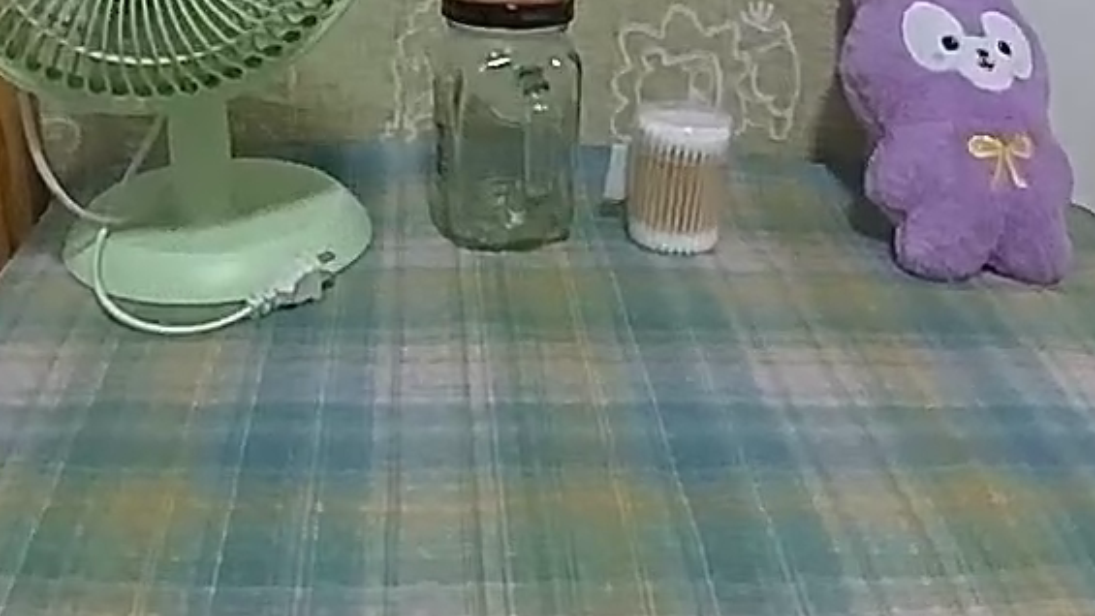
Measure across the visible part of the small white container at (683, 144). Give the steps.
Real size: about 8.5 cm
Edge pixels: (666, 253), (685, 103)
Apparent size = sqrt((685 - 666)^2 + (253 - 103)^2) = 151 px
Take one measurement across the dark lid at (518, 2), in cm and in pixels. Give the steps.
Real size: about 7.0 cm
Edge pixels: (440, 2), (574, 2)
Apparent size = 574 - 440 = 134 px
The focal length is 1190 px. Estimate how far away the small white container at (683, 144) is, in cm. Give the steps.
Distance = focal length * real size / apparent size = 1190 * 8.5 / 151 = 67.0 cm
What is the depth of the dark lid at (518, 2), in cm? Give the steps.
Distance = focal length * real size / apparent size = 1190 * 7.0 / 134 = 62.2 cm
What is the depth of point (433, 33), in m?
0.725
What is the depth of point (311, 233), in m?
0.634
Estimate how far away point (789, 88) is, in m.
0.733
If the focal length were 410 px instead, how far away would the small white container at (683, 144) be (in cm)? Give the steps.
Distance = focal length * real size / apparent size = 410 * 8.5 / 151 = 23.1 cm
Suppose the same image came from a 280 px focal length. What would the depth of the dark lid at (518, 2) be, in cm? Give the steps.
Distance = focal length * real size / apparent size = 280 * 7.0 / 134 = 14.6 cm
